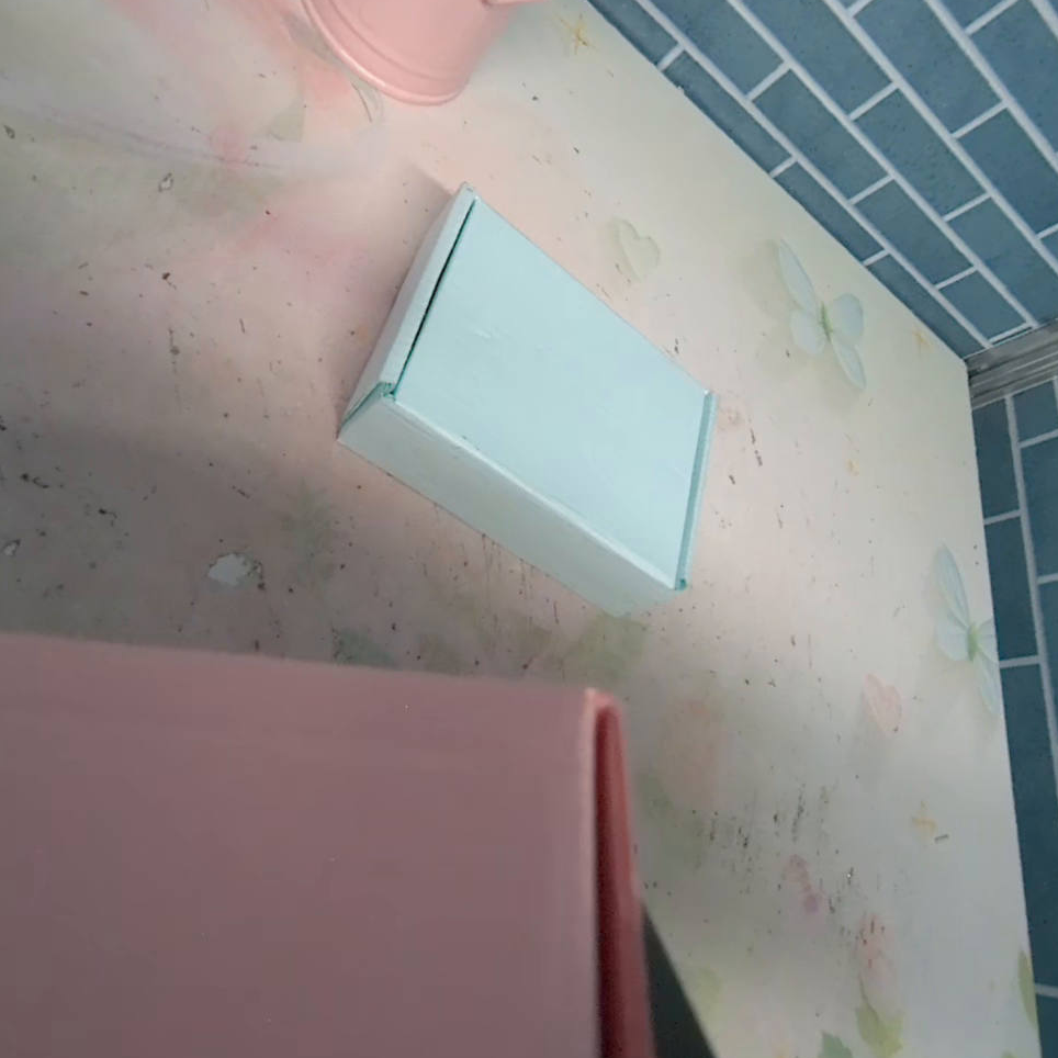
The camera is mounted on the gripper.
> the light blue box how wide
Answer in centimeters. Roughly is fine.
Approximately 11 cm
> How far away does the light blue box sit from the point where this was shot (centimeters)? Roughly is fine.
Approximately 29 cm
